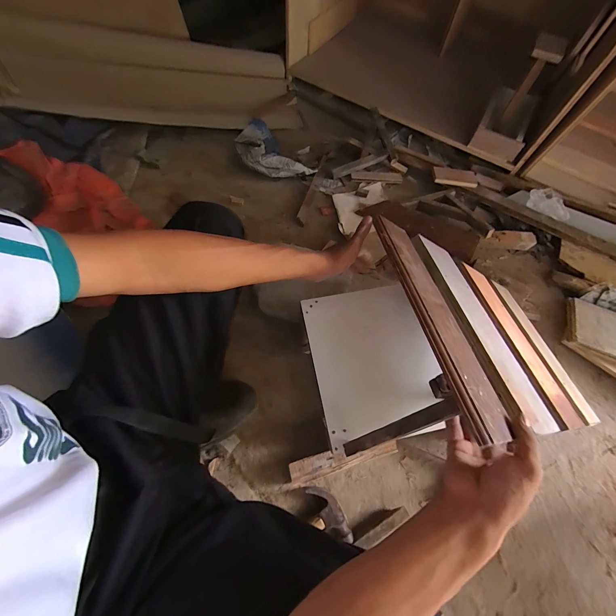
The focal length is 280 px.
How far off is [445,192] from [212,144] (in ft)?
2.66

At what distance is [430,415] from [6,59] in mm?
1442

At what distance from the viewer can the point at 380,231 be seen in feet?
1.46

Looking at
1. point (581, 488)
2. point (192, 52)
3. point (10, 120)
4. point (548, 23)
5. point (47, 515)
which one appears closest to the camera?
point (47, 515)

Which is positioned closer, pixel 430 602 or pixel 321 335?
pixel 430 602

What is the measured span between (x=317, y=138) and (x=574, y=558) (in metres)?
1.39

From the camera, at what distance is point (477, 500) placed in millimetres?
278

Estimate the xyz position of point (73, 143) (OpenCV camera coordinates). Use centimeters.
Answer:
(-70.1, -49.2, 83.7)

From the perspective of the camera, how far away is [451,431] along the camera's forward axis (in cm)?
35.9

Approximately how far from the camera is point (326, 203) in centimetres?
92.2

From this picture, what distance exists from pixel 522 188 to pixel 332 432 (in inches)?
39.82

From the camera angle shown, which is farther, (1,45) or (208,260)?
(1,45)

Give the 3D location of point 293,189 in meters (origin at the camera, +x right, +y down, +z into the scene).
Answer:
(-0.050, -0.397, 0.940)

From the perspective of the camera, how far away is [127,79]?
3.003 feet

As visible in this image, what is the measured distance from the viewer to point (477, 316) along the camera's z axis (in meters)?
0.46

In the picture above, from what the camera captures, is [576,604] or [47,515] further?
[576,604]

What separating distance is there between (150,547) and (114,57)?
4.061ft

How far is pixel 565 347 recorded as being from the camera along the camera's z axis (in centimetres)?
74.4

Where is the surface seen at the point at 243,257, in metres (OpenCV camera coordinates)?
(-0.085, -0.066, 0.367)

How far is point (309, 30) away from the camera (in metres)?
1.09

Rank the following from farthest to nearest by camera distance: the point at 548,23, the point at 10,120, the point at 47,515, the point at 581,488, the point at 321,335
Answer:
the point at 548,23
the point at 10,120
the point at 581,488
the point at 321,335
the point at 47,515

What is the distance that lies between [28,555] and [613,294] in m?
1.21

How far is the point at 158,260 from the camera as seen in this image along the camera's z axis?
11.86 inches
